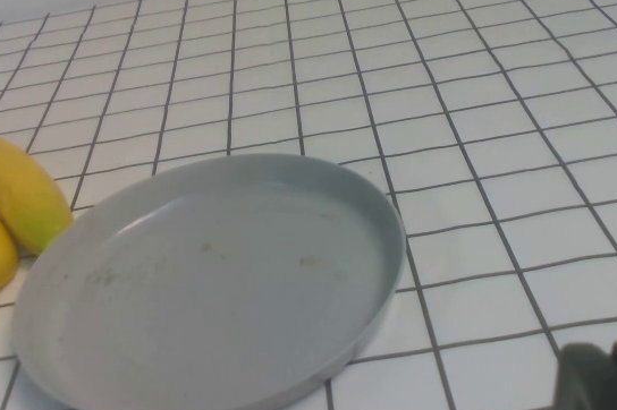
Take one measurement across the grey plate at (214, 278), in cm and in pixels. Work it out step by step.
True size ≈ 18.6 cm
Edge pixels: (16, 354), (404, 234)
Size in pixels = sqrt((404 - 16)^2 + (354 - 234)^2) = 406 px
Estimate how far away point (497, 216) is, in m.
0.36
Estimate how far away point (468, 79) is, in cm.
48.0
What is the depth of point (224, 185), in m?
0.41
